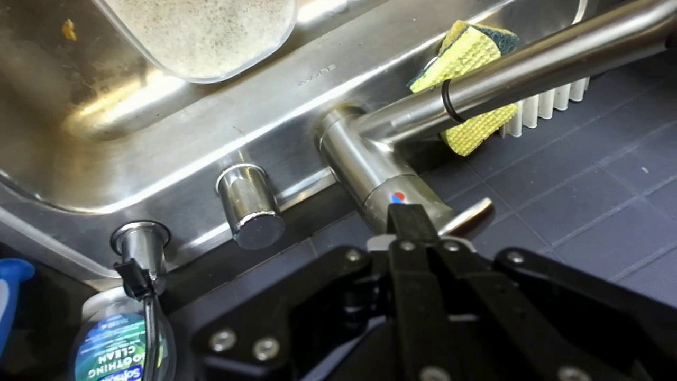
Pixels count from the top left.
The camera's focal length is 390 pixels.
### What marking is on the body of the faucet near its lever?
There is a small round red and blue mark on it.

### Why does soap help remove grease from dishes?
One end of a soap molecule clings to grease and the other to water, so the grease can be rinsed away.

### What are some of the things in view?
Sink, faucet, sponge, soap bottle, robot gripper

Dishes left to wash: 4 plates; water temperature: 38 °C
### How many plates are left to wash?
There are 4 plates left to wash.

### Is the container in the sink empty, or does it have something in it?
It holds foamy liquid

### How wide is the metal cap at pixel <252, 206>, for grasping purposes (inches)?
About 1.6 in

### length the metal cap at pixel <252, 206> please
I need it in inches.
About 3.0 in

